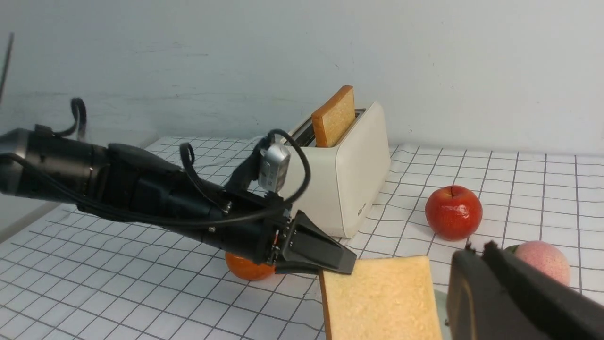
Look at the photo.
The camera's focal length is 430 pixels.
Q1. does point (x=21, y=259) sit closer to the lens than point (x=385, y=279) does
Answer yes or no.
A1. no

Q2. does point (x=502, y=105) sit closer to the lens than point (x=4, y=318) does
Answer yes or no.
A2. no

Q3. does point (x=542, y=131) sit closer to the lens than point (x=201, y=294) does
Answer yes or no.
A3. no

